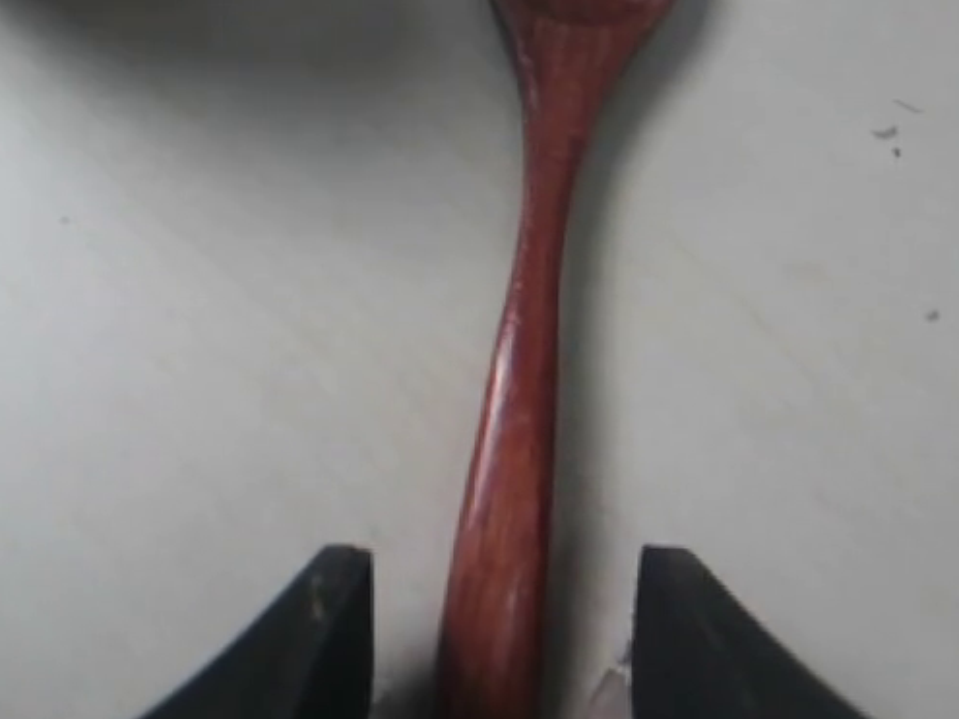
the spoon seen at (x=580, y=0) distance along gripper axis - 8 cm
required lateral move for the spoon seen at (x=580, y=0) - right
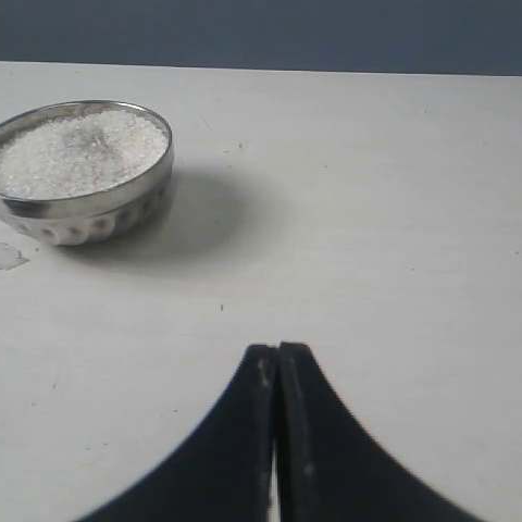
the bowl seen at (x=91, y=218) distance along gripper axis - 23 cm
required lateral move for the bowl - left
